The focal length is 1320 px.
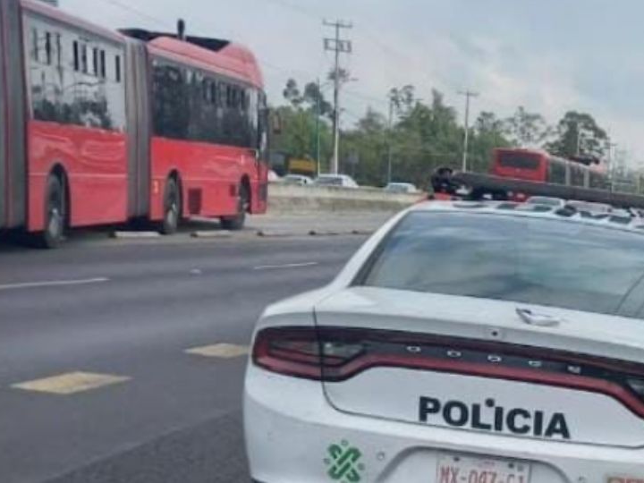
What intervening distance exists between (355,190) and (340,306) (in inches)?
2425

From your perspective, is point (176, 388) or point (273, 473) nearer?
point (273, 473)

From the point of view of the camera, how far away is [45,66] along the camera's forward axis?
19875mm

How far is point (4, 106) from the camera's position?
60.6ft

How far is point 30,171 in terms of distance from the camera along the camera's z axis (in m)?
19.4

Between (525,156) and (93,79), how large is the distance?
31.0 metres

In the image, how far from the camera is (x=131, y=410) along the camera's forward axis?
8.32 m

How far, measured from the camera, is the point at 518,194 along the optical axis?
8635 mm

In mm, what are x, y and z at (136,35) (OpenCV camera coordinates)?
(-3648, -4055, 26160)

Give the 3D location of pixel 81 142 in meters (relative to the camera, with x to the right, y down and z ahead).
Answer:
(-3.91, -1.61, 21.70)

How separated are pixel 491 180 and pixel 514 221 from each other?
88.0 inches

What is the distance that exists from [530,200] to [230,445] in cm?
219

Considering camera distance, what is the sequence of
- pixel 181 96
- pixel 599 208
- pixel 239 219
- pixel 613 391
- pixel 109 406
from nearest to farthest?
pixel 613 391 → pixel 599 208 → pixel 109 406 → pixel 181 96 → pixel 239 219

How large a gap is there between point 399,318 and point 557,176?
5004 centimetres

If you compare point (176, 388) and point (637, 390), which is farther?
point (176, 388)

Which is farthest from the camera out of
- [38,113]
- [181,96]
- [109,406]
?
[181,96]

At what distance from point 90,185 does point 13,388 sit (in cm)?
1385

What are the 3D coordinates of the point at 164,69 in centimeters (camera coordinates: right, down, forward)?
(-307, -335, 2588)

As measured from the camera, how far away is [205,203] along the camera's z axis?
96.3 feet

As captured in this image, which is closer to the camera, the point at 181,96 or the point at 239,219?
the point at 181,96

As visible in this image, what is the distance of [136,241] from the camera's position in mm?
25234

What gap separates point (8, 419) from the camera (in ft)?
25.4

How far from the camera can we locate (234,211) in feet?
105
